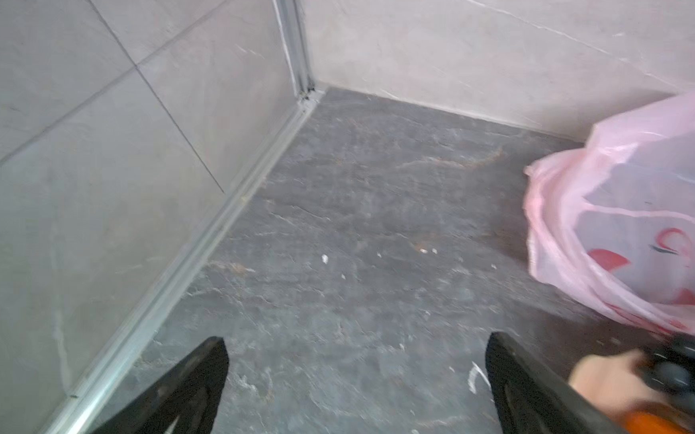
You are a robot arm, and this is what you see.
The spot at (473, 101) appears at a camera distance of 474mm.
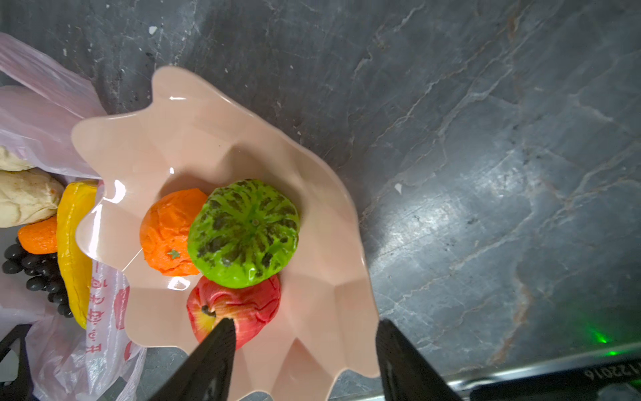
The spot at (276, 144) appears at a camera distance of 129mm.
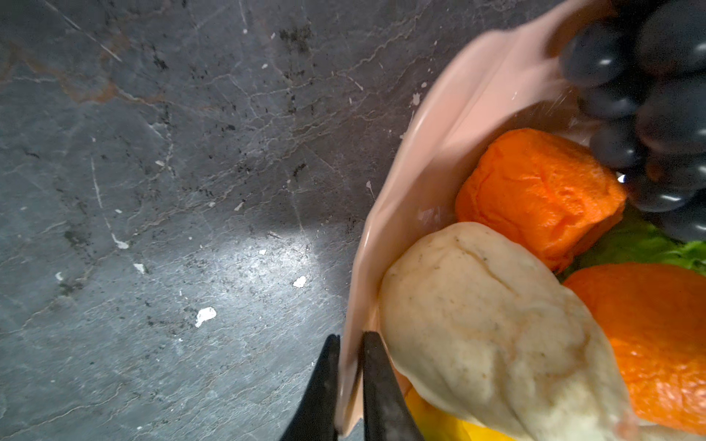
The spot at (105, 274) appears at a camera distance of 115mm.
